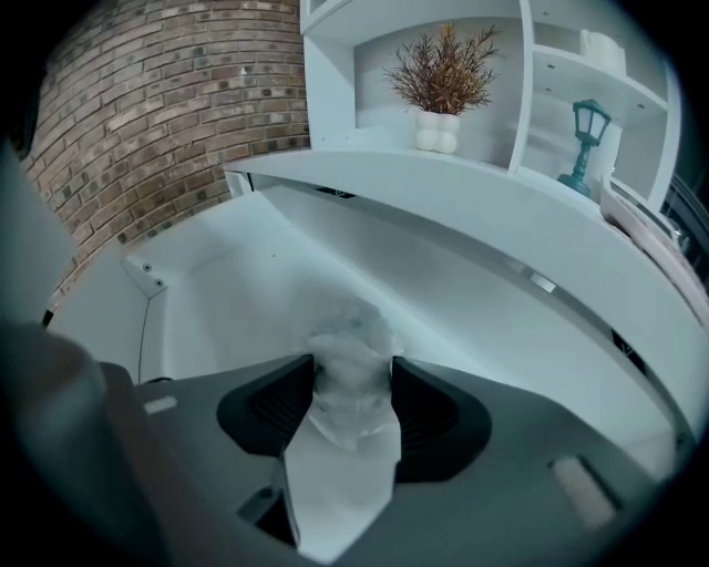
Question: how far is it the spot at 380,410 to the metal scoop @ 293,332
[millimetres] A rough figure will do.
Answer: This photo doesn't show any metal scoop.

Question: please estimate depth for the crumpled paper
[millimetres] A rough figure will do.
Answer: 101 mm.

